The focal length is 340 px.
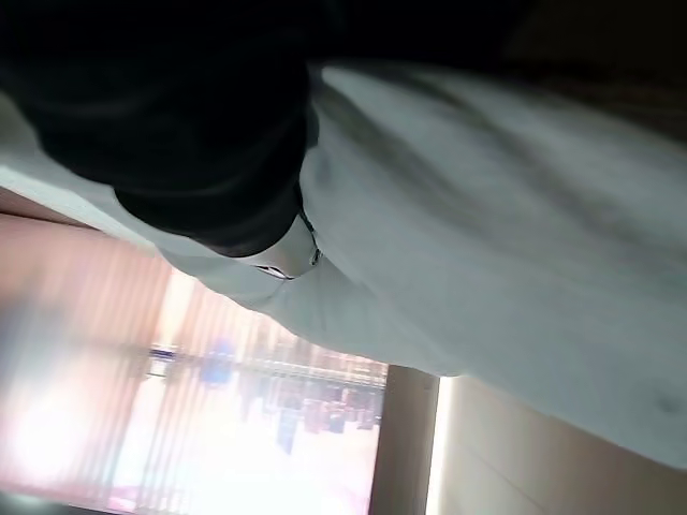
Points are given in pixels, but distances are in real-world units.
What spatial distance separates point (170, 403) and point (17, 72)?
1813mm

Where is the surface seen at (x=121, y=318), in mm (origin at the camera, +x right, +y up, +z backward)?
(-1052, -226, -1750)

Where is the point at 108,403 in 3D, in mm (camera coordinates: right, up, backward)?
(-1057, -631, -1655)

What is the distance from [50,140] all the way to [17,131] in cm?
3.1

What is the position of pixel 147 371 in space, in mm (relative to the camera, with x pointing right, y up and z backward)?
(-886, -484, -1685)

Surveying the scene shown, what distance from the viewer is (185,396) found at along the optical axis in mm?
1654

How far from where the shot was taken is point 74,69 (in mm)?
110

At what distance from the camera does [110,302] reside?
5.811ft

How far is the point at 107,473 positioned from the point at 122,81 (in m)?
2.022

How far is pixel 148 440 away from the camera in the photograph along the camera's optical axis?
1618mm

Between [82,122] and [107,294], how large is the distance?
1.974m

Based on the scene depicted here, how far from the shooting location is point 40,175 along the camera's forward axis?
0.155m

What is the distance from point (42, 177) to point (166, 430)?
70.28 inches

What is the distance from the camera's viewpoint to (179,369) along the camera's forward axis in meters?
1.681

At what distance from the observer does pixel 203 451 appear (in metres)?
1.602

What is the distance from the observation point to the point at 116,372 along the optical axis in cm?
168.7

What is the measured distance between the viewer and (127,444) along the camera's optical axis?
63.62 inches
